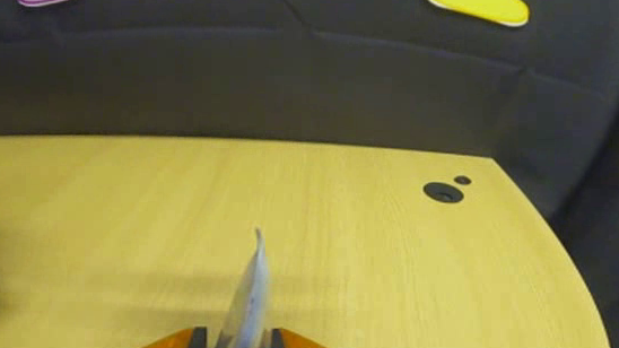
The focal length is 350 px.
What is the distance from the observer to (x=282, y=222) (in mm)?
334

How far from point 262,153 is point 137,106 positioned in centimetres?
22.8

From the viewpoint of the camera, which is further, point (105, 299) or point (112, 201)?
point (112, 201)

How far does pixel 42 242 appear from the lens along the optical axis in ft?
0.855

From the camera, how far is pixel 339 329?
0.746 ft

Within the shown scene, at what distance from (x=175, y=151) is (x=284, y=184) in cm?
16.9

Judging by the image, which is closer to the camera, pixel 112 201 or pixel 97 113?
pixel 112 201

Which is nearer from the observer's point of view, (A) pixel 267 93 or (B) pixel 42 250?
(B) pixel 42 250

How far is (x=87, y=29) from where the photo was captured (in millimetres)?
377

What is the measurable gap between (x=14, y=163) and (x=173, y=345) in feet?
1.669

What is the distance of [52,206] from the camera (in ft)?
1.027

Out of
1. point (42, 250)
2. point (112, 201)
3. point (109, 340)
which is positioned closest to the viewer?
point (109, 340)

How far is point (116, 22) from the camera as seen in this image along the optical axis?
380 millimetres

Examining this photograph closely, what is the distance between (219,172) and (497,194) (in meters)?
0.399

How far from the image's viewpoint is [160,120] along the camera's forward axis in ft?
1.671

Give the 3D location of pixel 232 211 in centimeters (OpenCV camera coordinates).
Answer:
(-7.8, 4.3, 34.0)

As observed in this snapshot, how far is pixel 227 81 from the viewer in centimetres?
47.3

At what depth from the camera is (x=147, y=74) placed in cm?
45.0

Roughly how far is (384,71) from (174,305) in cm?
42.8

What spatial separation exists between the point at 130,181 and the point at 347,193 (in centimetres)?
25.9

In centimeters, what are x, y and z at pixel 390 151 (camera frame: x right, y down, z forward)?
(12.7, -4.1, 51.9)

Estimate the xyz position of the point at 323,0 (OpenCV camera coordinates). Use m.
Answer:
(0.035, -0.260, 0.389)

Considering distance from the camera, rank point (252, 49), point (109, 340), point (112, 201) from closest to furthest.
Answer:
point (109, 340) → point (112, 201) → point (252, 49)
